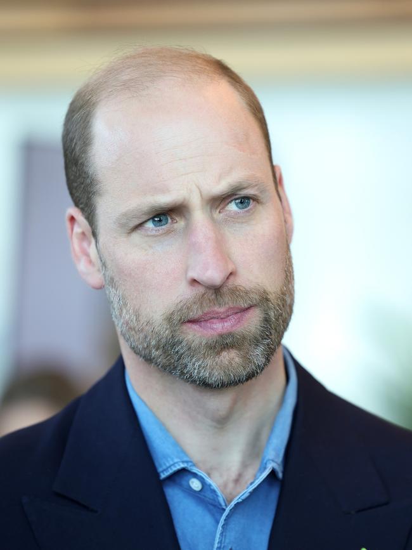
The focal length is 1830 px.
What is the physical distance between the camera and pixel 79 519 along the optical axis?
14.3 ft

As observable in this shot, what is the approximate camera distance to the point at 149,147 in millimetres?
4383

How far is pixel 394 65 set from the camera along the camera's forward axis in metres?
9.80

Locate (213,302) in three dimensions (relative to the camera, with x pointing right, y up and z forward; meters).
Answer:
(0.02, -0.06, 4.25)

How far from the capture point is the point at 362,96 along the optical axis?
32.5ft

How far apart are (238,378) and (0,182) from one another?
627cm

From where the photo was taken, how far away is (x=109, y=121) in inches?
179

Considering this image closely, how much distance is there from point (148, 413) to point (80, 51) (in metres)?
5.75

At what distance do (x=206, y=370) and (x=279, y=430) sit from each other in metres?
0.44

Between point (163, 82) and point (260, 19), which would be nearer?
point (163, 82)

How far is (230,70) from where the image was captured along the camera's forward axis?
190 inches

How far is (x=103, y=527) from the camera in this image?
14.2 ft

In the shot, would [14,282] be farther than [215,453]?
Yes

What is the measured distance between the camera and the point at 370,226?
9.85 metres

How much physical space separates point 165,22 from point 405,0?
4.25 ft

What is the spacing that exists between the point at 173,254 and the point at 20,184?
20.4ft

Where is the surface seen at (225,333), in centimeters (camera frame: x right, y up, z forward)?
(5, -14, 431)

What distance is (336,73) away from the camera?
32.5 ft

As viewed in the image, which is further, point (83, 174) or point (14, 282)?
point (14, 282)

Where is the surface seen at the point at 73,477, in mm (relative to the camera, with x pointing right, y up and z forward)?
(-326, -499, 4492)

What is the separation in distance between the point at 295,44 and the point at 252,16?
39 cm
